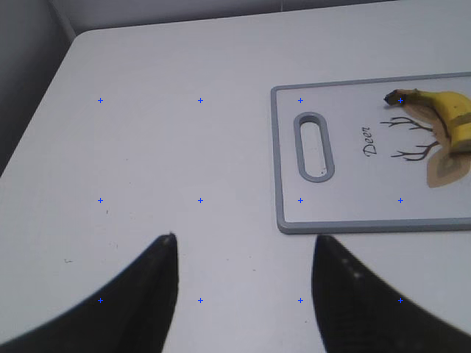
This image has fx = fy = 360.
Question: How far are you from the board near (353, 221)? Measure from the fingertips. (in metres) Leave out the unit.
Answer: 0.267

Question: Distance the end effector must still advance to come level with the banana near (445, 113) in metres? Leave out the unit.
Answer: 0.311

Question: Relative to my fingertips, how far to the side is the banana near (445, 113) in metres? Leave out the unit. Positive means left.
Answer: -0.233

